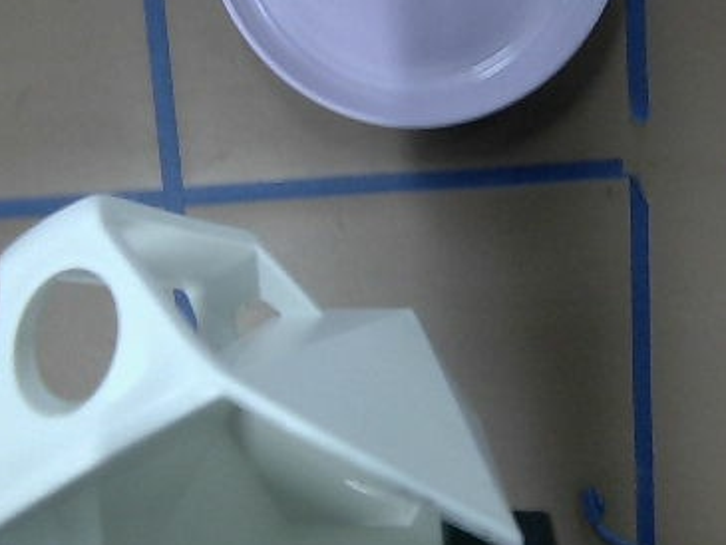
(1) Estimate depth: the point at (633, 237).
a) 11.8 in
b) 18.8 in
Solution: b)
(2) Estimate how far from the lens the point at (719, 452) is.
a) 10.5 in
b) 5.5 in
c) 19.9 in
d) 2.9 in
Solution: c)
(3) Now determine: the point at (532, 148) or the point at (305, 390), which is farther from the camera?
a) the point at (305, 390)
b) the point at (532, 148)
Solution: b)
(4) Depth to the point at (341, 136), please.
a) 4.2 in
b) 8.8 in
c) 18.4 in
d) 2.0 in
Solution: c)
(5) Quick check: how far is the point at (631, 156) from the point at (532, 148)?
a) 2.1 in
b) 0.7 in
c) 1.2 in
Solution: a)
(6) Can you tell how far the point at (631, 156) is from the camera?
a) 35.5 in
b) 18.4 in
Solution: b)
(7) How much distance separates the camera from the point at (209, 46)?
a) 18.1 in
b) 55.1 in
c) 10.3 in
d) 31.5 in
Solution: a)
